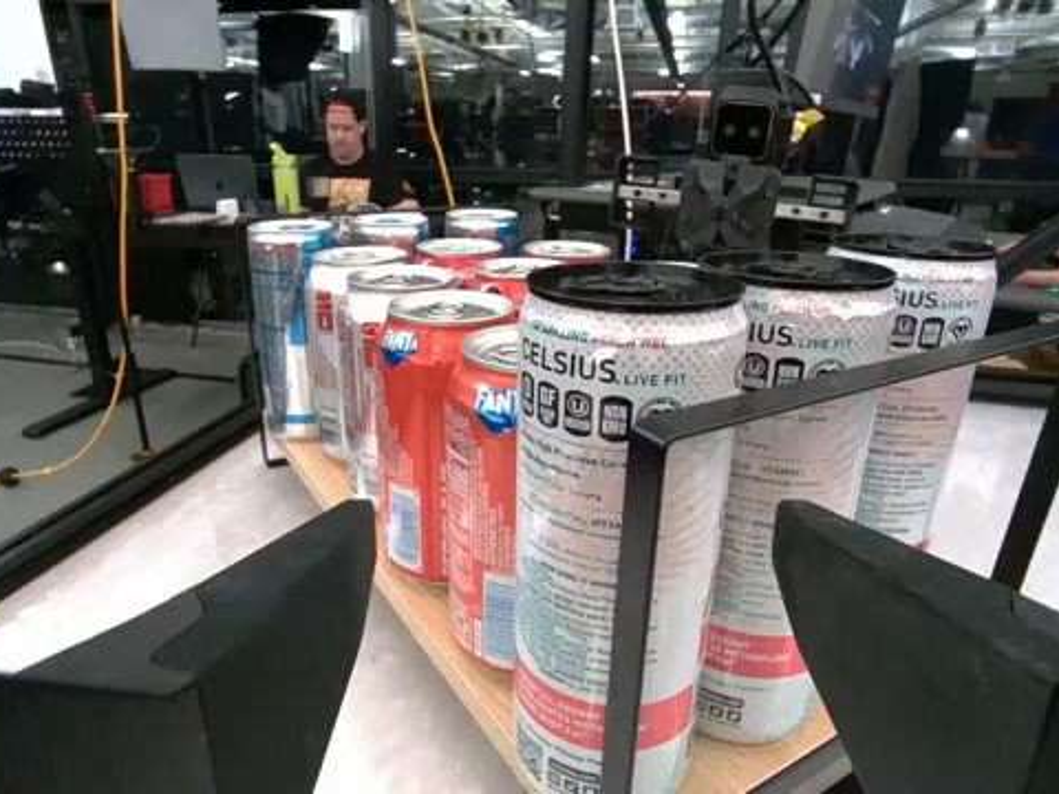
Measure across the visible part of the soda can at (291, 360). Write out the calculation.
Actual span: about 13.7 cm
Edges: (291, 219), (291, 437)
Span in the image = 437 - 219 = 218 px
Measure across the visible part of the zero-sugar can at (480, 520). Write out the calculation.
Actual span: about 12.3 cm
Edges: (480, 331), (480, 662)
Span in the image = 662 - 331 = 331 px
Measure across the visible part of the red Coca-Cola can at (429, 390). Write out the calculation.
Actual span: about 12.2 cm
Edges: (387, 555), (455, 292)
Span in the image = sqrt((455 - 387)^2 + (555 - 292)^2) = 272 px
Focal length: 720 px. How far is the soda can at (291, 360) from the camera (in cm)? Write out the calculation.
Distance = focal length * actual span / span in the image = 720 * 13.7 / 218 = 45.2 cm
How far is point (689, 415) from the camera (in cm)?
15.3
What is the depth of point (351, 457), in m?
0.37
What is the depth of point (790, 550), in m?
0.10
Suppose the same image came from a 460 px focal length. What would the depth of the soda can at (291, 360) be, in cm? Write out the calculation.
Distance = focal length * actual span / span in the image = 460 * 13.7 / 218 = 28.9 cm
